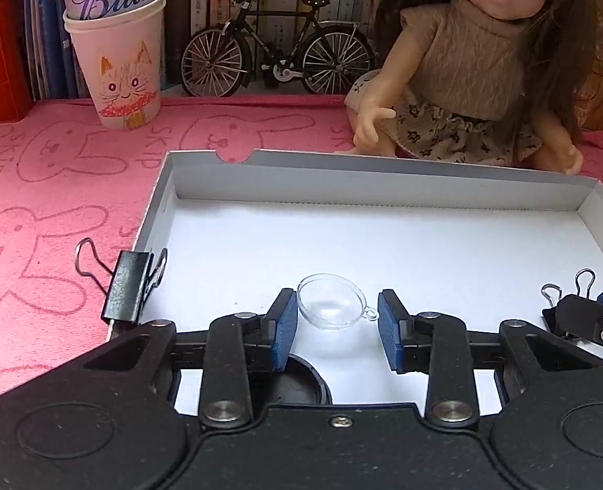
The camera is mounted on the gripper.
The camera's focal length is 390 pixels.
Prompt: I'd like the distance from the camera to the white tray at (375, 188). (in cm)
Response: The estimated depth of the white tray at (375, 188) from the camera is 22.3 centimeters.

Prompt: At what distance from the camera does the toy bicycle at (276, 58) appear? (in cm)
Response: The camera is separated from the toy bicycle at (276, 58) by 30.7 centimeters.

Prompt: How far is the doll at (490, 47) from the surface at (46, 220)? (in cm)
Response: Taking depth into account, the doll at (490, 47) and the surface at (46, 220) are 31.4 centimeters apart.

